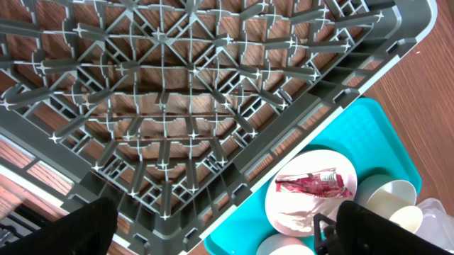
Query: Distance the end effector must still advance to draw level with the rack at (177, 92) in cm? Digits only.
Result: 25.2
Query: Figure out whether the rack at (177, 92) lies left or right of the hand.
Result: left
